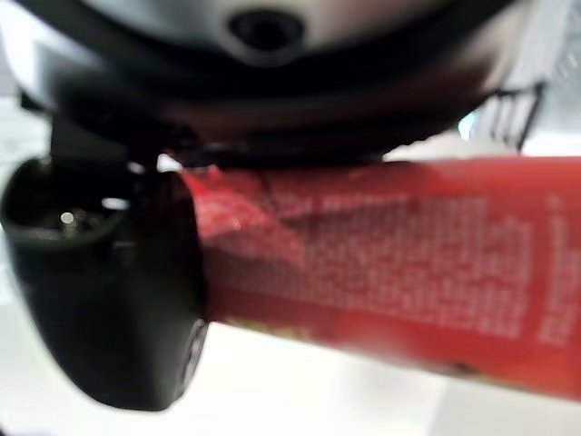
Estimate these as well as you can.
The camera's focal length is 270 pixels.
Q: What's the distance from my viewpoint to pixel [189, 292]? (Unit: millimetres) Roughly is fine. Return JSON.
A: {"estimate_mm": 73}
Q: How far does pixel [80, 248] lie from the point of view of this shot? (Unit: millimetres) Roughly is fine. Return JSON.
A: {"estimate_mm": 52}
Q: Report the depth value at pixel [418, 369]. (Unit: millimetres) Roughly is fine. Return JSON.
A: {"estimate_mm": 74}
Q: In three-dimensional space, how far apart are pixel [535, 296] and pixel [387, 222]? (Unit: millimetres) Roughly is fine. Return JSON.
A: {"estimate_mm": 33}
